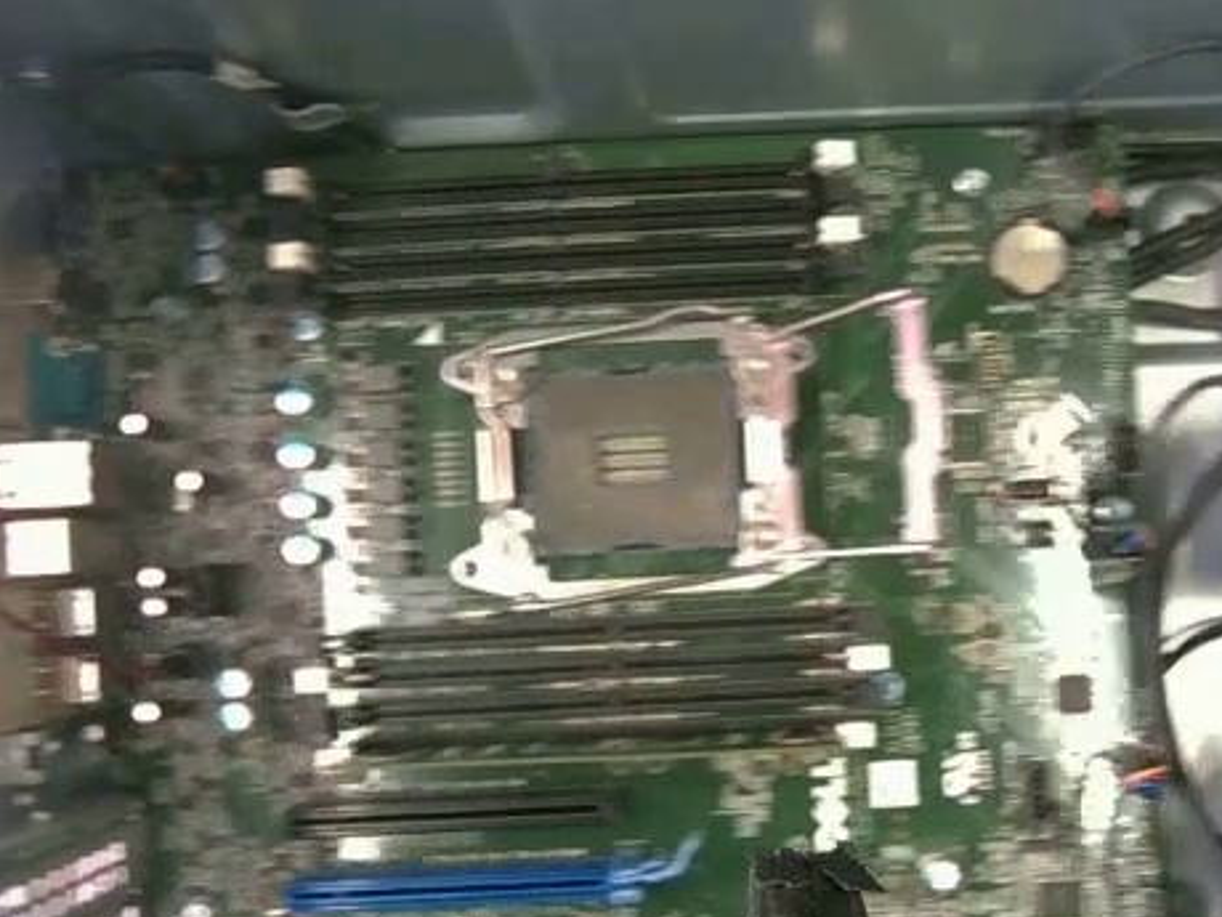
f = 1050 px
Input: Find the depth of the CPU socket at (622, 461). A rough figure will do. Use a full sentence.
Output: Looking through the camera, the CPU socket at (622, 461) is about 29 centimeters away.
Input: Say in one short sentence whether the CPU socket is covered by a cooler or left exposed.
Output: The CPU socket is left exposed, with no cooler on it.
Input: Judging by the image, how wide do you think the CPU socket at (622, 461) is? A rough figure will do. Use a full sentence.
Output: For the CPU socket at (622, 461), the width is 9 centimeters.
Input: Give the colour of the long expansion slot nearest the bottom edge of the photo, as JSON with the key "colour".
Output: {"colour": "blue"}
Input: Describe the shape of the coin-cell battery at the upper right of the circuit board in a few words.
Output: Round, like a flat disc
